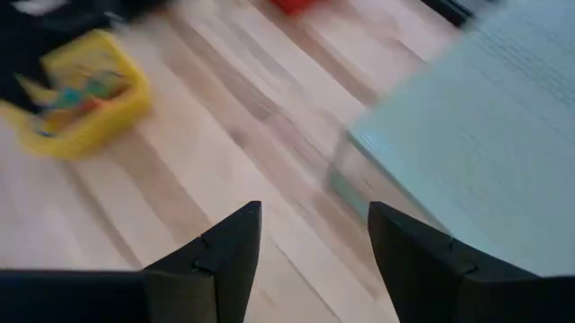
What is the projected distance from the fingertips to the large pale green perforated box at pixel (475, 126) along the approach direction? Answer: 15 cm.
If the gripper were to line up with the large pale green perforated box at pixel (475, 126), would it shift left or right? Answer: Right.
